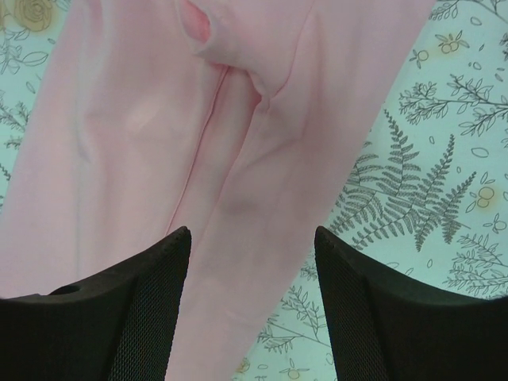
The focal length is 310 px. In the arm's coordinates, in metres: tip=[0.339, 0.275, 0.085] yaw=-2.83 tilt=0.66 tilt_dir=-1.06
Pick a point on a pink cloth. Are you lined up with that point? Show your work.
Pink cloth: at (216, 117)
Going straight down, the gripper lands at: (268, 198)
Offset right in the image: about -0.034 m
Offset up in the image: about 0.055 m
Image right, in the arm's axes = (cos(yaw), sin(yaw)) = (cos(-2.83), sin(-2.83)) = (-0.952, -0.307)
Image up, in the arm's axes = (-sin(yaw), cos(yaw)) = (0.307, -0.952)
Move = offset right * image right + offset up * image up = -0.034 * (-0.952, -0.307) + 0.055 * (0.307, -0.952) = (0.049, -0.042) m
Goal = tip + move = (0.339, 0.275) + (0.049, -0.042) = (0.388, 0.233) m
Length of the move = sqrt(0.049^2 + (-0.042)^2) = 0.065 m
Lined up (within 0.02 m)? 0.065 >= 0.02, so no
